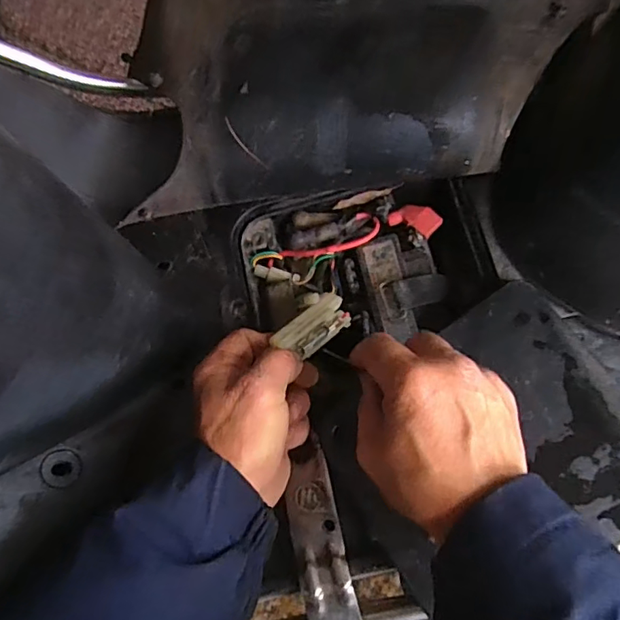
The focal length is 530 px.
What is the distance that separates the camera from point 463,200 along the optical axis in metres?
0.429

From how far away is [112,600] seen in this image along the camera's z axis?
25.4cm

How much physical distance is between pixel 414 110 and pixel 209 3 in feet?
0.567

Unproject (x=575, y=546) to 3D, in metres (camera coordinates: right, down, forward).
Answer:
(0.111, 0.099, 0.224)

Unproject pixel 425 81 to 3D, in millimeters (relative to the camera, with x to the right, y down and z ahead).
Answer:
(74, -147, 343)

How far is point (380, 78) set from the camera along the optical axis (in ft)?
1.139

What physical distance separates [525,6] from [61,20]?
2.955 ft

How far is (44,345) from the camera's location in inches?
10.44

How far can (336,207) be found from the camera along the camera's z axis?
18.07 inches

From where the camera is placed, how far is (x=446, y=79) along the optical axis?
0.341 metres

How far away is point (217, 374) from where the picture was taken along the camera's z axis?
1.084 ft

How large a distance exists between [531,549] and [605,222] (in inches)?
8.34

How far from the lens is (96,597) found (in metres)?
0.254

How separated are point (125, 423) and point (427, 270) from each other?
259 mm

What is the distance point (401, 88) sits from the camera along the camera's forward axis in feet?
1.136

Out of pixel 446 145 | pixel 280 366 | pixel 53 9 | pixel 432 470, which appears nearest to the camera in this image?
pixel 432 470

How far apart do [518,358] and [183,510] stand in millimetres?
232

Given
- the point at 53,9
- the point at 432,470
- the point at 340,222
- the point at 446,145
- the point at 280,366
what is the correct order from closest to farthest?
the point at 432,470 < the point at 280,366 < the point at 446,145 < the point at 340,222 < the point at 53,9

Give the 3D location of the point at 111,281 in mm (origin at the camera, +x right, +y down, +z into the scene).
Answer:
(-122, -18, 327)

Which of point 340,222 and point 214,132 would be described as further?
point 340,222

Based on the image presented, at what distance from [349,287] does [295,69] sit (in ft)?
0.562

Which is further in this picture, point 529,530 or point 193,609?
point 193,609

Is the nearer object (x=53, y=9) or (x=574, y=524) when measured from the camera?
(x=574, y=524)
